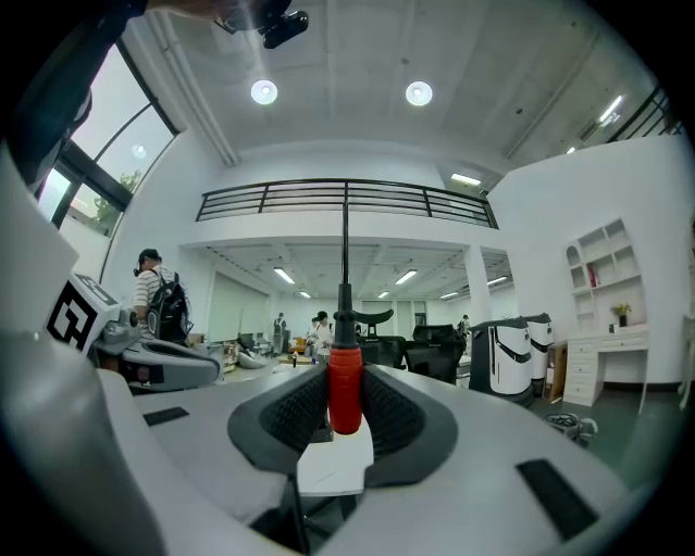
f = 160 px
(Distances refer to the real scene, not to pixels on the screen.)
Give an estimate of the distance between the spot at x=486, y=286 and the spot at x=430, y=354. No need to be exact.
Roughly 1.9 metres.

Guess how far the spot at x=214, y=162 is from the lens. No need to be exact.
Roughly 2.6 metres.

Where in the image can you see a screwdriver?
x=344, y=394

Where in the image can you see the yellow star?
I don't see any yellow star in this image.

